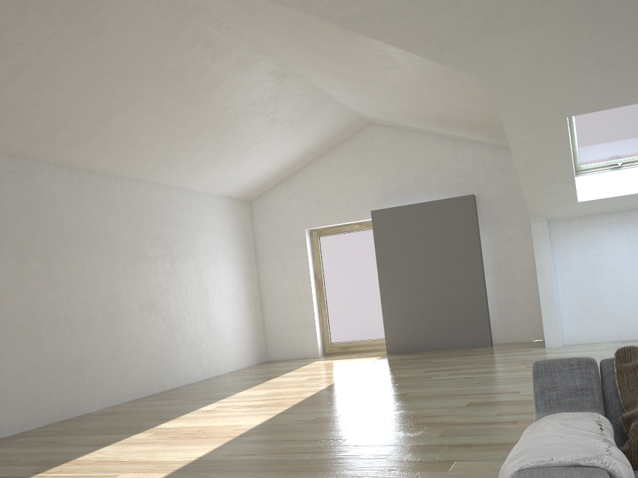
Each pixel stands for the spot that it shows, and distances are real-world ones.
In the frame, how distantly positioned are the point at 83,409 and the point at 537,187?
19.0 ft

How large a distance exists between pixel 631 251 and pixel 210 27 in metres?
5.67

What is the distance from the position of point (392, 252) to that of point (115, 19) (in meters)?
5.36

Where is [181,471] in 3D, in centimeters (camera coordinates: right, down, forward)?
(-86, 145, 386)

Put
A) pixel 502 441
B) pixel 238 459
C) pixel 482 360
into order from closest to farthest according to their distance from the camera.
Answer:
pixel 502 441 < pixel 238 459 < pixel 482 360

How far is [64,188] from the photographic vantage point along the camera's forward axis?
7.18 m

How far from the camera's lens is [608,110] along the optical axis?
664 centimetres

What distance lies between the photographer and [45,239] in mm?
6822

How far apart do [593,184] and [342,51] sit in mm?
3698

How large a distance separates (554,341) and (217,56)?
5.35 metres

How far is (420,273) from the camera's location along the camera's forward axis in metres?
9.38

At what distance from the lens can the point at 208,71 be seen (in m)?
6.80

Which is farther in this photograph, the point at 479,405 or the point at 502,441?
the point at 479,405

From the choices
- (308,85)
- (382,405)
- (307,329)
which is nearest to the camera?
(382,405)

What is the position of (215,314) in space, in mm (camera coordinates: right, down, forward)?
(-1563, 1143, 9493)

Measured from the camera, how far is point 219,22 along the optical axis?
6.14 meters

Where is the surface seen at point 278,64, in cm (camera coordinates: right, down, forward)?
(-45, -198, 729)

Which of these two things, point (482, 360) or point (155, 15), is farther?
point (482, 360)

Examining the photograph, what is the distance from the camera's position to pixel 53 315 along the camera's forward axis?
6756mm

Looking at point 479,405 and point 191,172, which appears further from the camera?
point 191,172

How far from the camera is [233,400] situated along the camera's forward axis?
21.6ft

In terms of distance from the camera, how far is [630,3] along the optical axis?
4834 mm

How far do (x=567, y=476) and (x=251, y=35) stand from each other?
580 cm
